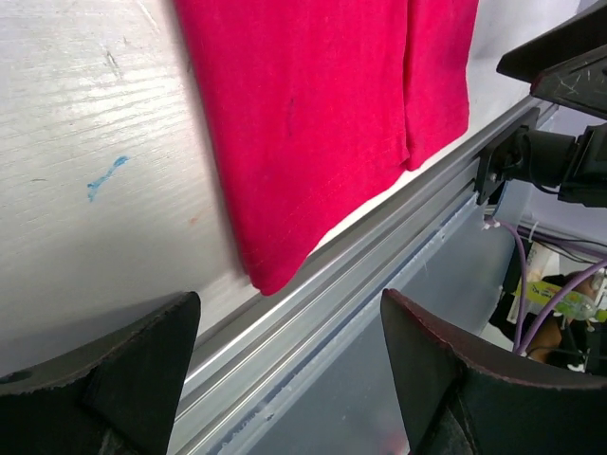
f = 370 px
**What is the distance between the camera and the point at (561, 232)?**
Approximately 0.730 m

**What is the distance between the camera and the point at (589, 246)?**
Approximately 0.703 m

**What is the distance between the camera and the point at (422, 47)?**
Approximately 0.209 m

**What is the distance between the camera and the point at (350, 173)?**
Approximately 0.197 m

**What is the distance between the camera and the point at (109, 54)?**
Approximately 0.097 m

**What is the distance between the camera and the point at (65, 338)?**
Approximately 0.115 m

